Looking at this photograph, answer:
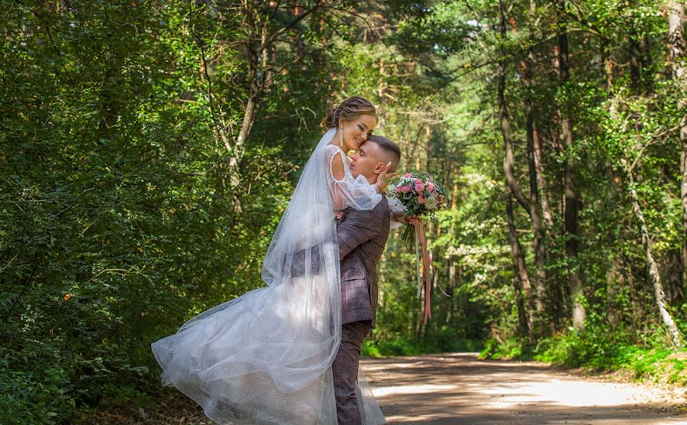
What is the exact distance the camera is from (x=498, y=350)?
30.3 meters

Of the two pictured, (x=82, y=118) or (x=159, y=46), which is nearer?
(x=82, y=118)

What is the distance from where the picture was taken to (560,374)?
1811 centimetres

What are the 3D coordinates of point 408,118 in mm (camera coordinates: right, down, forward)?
(3078, -4409, 37562)

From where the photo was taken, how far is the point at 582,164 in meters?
25.1

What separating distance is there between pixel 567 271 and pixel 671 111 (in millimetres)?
7129

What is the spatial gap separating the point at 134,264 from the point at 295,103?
11.8 m

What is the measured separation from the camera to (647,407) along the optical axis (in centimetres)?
978

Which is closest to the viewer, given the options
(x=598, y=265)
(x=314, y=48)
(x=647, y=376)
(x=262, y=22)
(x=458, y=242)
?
(x=647, y=376)

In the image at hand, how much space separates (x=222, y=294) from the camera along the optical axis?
10.4 metres

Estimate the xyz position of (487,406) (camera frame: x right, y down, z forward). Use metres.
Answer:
(1.87, 2.51, 10.34)

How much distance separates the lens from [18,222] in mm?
5613

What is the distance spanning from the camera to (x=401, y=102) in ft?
101

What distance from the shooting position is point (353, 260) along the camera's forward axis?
16.8 feet

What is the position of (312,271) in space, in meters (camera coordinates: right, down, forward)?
(-0.20, 0.38, 5.07)

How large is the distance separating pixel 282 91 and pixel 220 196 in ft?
26.0

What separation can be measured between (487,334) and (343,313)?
152 ft

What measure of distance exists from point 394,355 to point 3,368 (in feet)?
103

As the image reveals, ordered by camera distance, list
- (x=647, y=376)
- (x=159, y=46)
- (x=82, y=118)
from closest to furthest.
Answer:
1. (x=82, y=118)
2. (x=159, y=46)
3. (x=647, y=376)

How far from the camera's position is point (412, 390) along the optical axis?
44.9 ft

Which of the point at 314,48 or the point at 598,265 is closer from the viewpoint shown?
the point at 598,265

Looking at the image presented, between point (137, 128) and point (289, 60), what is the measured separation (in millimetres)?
10034
